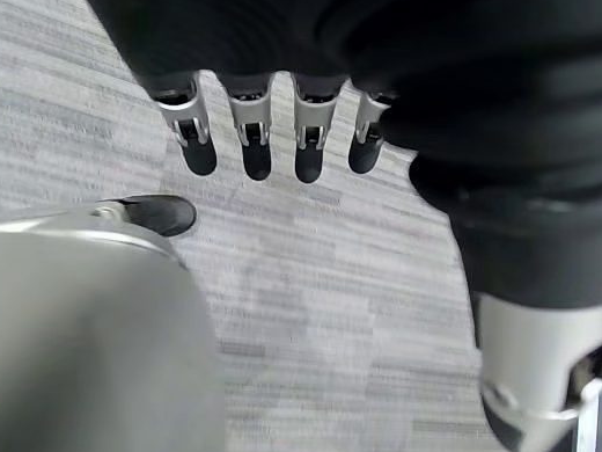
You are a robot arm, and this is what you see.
Pick the nearer of pixel (75, 165) and pixel (438, 58).
pixel (438, 58)
Pick the nearer of pixel (593, 275) and pixel (486, 356).
pixel (593, 275)
depth of pixel (264, 33)
(in cm)
7
